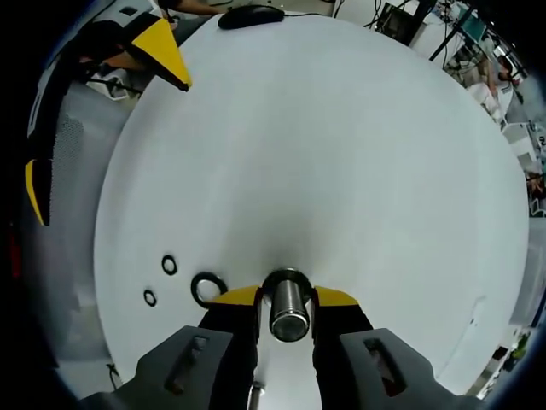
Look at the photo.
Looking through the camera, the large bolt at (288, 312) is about 0.07 meters away.
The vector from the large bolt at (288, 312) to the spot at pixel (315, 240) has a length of 0.07 meters.
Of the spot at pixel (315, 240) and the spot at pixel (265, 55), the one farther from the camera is the spot at pixel (265, 55).
